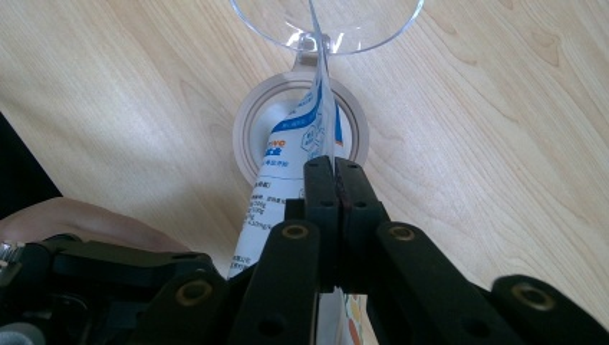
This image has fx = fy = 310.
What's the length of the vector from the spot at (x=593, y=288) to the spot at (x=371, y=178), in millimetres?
228mm
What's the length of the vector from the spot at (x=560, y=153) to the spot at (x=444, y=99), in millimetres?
118mm
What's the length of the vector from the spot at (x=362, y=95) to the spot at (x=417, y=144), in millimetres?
65mm
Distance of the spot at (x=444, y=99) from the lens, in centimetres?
27.7cm
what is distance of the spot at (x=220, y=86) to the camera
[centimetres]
26.9cm
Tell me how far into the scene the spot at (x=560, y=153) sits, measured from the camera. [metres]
0.282m
